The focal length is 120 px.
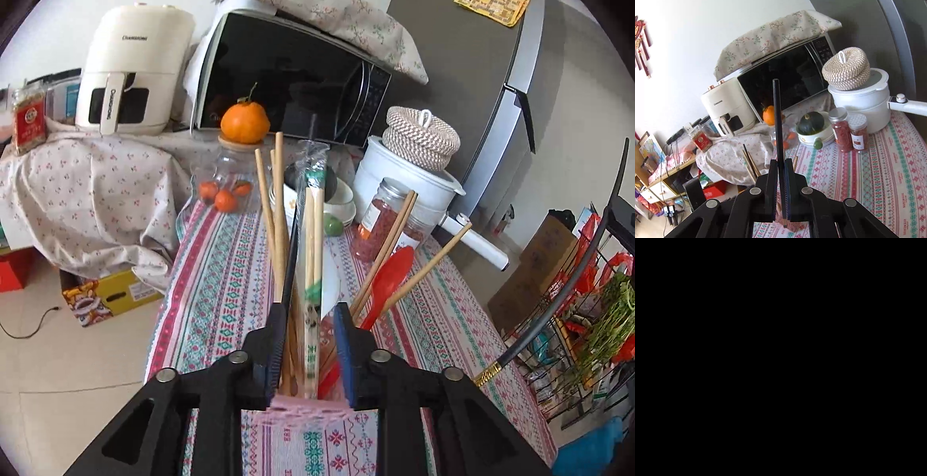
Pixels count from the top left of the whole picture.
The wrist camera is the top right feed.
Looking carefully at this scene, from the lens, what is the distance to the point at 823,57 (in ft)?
1.904

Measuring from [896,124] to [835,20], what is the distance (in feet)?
1.629

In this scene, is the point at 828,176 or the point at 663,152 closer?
the point at 828,176

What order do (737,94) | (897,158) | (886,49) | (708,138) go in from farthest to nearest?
1. (708,138)
2. (737,94)
3. (886,49)
4. (897,158)

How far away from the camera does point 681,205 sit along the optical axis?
84.5cm

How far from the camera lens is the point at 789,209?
66 millimetres

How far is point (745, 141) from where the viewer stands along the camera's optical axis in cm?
70.4

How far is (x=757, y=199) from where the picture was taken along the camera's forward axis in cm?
7.1

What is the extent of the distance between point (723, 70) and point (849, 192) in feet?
2.005

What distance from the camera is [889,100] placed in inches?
14.26

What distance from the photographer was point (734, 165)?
0.727m

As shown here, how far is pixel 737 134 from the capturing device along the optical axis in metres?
0.725

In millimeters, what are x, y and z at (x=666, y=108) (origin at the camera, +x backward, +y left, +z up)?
(-875, 950, 106)

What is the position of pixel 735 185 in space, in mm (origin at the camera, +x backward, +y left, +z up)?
(-1003, 375, -534)

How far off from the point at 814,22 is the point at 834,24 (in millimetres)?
88

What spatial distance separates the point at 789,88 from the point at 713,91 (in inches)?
14.92

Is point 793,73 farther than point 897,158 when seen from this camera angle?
Yes

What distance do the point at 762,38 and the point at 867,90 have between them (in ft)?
1.455

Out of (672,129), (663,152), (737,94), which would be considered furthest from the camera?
(672,129)

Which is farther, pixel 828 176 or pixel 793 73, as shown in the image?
pixel 793 73

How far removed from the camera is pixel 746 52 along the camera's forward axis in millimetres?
520

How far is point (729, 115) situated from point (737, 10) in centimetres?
73.5

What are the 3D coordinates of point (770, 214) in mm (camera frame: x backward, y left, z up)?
(-63, 6, -51)
